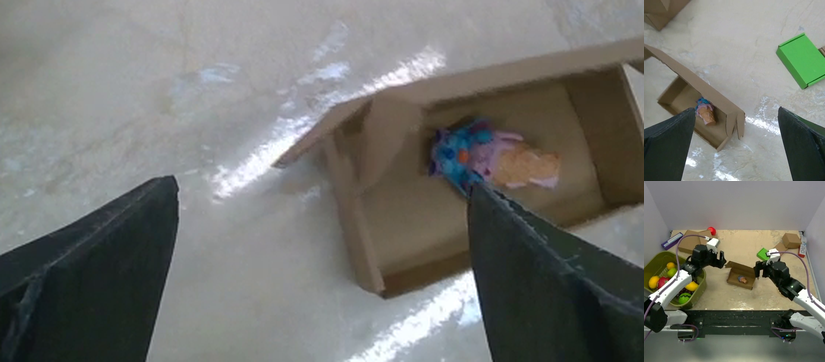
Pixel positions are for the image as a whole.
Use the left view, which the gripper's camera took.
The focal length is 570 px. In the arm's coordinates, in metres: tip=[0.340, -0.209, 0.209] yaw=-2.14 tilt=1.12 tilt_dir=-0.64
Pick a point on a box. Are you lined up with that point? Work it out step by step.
Box: at (419, 213)
Going straight down, the gripper lands at: (281, 229)
Offset right in the image: about 0.083 m
Offset up in the image: about 0.011 m
Image right, in the arm's axes = (cos(yaw), sin(yaw)) = (cos(-2.14), sin(-2.14)) = (-0.539, -0.842)
Image up, in the arm's axes = (-sin(yaw), cos(yaw)) = (0.842, -0.539)
Move = offset right * image right + offset up * image up = 0.083 * (-0.539, -0.842) + 0.011 * (0.842, -0.539) = (-0.035, -0.076) m
New position = tip + move = (0.340, -0.209) + (-0.035, -0.076) = (0.305, -0.285) m
Distance to move = sqrt((-0.035)^2 + (-0.076)^2) = 0.084 m
Lined up (within 0.02 m)? 0.084 >= 0.02, so no
